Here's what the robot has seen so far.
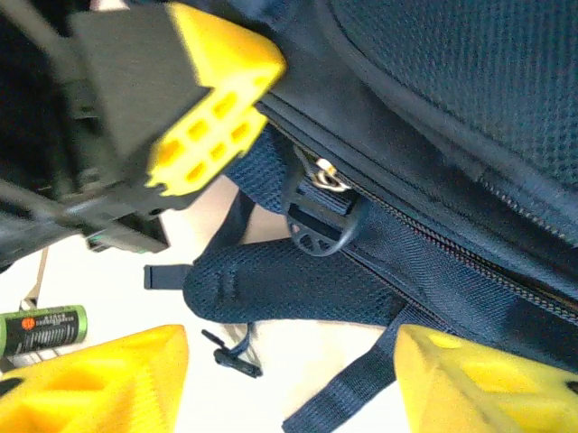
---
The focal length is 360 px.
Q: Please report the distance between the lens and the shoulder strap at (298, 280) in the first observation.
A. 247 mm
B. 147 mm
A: A.
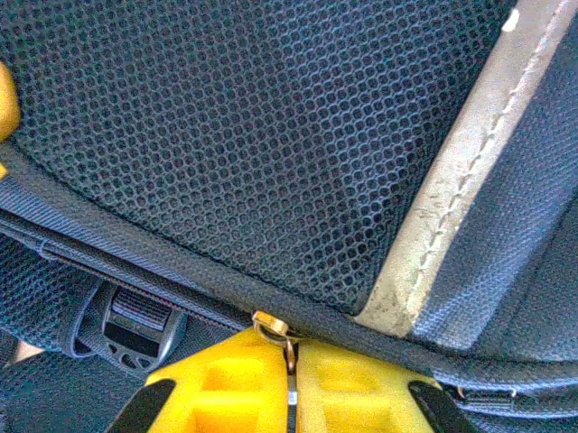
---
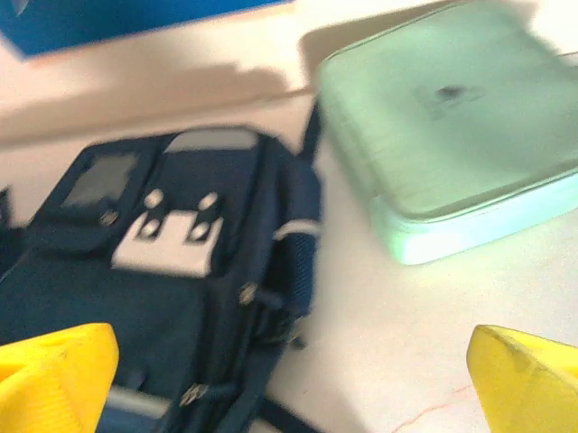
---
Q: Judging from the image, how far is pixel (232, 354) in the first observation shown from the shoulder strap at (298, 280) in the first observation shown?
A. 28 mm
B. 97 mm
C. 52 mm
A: B.
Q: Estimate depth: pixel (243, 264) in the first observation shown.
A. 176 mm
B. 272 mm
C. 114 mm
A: B.
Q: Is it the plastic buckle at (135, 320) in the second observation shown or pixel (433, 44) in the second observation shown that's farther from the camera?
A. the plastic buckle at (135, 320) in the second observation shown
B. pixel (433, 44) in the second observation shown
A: A.
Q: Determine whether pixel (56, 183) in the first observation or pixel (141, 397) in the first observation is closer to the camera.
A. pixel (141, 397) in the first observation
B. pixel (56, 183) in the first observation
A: A.
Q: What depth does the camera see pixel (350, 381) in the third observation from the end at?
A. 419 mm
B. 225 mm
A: B.
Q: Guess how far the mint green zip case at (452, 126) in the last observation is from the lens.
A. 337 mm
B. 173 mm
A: A.
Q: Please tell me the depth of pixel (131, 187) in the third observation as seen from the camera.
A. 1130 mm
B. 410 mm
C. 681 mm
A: B.
